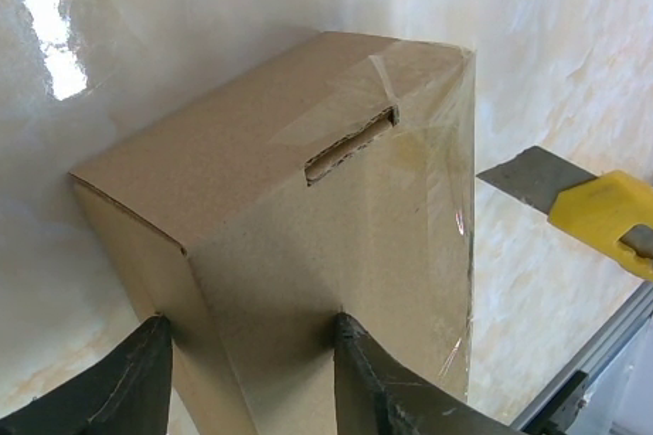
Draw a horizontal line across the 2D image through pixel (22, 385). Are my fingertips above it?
yes
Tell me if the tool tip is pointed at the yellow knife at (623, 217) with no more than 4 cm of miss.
no
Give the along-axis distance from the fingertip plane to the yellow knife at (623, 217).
1.7 cm
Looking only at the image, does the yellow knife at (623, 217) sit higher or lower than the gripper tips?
higher
